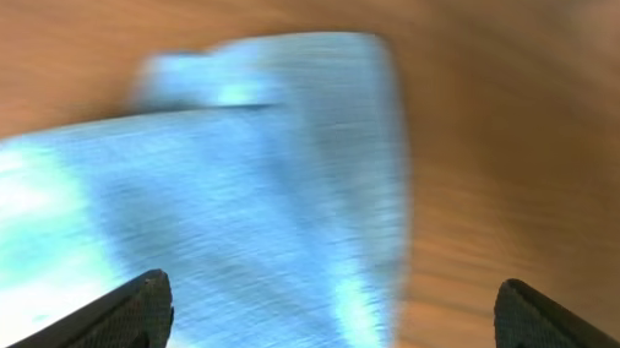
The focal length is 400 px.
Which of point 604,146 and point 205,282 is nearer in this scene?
point 205,282

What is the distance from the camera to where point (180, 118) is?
220 mm

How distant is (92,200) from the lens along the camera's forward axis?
0.696ft

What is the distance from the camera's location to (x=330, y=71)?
0.233 m

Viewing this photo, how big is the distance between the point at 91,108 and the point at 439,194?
7.96 inches

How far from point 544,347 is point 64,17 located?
0.253 metres

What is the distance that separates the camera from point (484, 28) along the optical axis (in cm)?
24.9

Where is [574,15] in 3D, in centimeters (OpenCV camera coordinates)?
(18.2, -11.0, 25.9)

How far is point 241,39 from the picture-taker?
227 mm

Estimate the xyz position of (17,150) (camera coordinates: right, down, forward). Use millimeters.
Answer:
(-148, -12, 208)

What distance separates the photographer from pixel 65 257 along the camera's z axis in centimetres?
21.0

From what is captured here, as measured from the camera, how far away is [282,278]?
0.738ft

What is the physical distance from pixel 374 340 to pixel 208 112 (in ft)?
0.526

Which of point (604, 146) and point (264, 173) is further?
point (604, 146)

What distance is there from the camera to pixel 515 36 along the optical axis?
9.93 inches

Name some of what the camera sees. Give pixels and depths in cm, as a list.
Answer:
- cloth [213,188]: 22.1 cm

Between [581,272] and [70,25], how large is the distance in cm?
34.1
